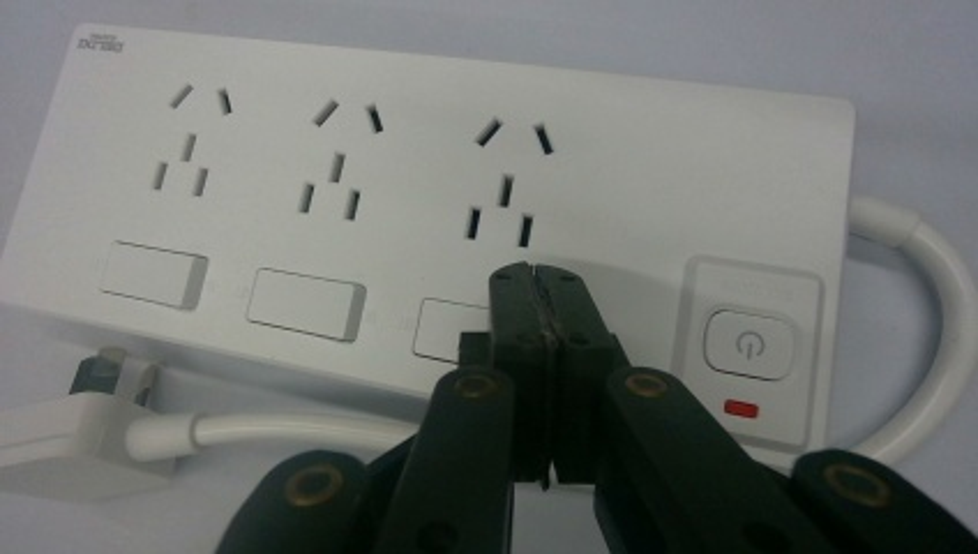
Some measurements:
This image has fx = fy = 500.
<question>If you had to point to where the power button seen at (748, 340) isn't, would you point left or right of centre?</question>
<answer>Left.</answer>
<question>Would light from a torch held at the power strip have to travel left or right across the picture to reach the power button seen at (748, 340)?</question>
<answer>Right.</answer>
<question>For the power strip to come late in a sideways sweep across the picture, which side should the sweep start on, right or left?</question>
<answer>Right.</answer>
